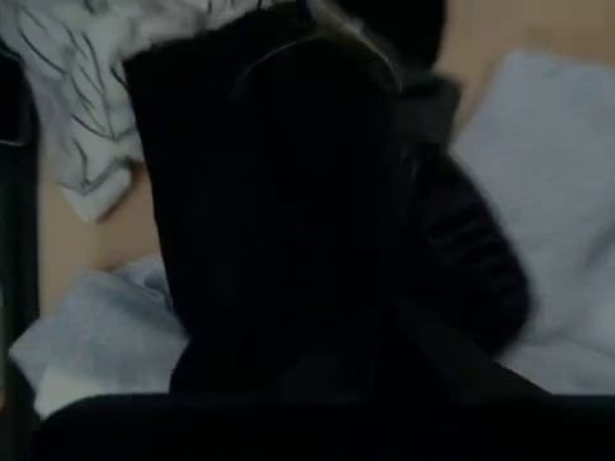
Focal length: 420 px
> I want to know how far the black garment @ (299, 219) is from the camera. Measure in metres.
0.153 m
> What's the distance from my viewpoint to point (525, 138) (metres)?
0.202 m
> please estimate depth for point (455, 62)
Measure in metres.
0.202 m
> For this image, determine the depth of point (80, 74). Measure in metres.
0.224 m
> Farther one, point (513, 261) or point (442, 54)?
point (442, 54)
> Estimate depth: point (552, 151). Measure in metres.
0.201 m
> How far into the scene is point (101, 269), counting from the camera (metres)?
0.231 m
